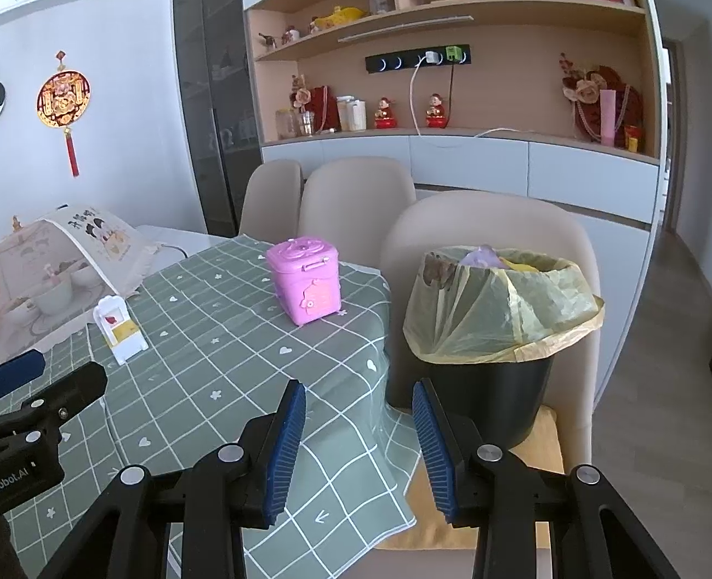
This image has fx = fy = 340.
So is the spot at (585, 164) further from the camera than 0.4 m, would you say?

yep

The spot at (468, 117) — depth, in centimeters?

The depth is 117.5 cm.

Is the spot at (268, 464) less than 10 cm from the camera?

yep

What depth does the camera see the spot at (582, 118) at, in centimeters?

Approximately 88.0 cm.

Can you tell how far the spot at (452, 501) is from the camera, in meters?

Close to 0.065 m.

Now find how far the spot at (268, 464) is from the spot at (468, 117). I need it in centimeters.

My estimate is 140.3 cm.

